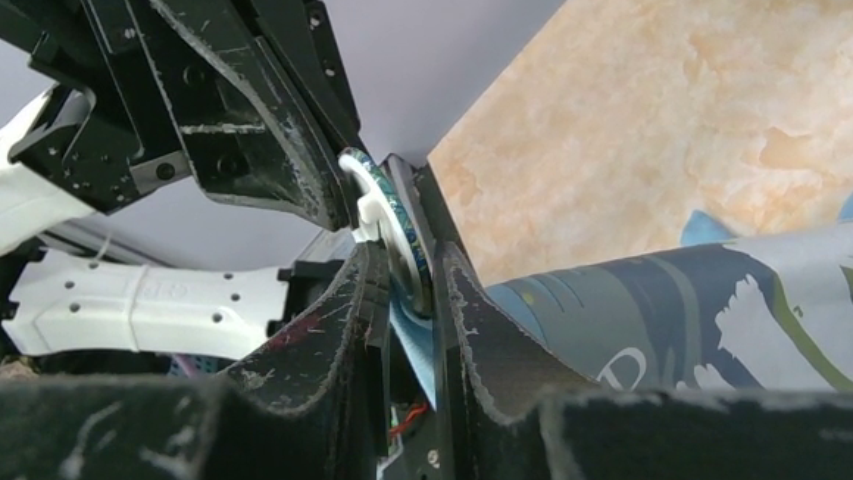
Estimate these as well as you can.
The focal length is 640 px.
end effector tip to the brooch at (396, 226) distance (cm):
1.2
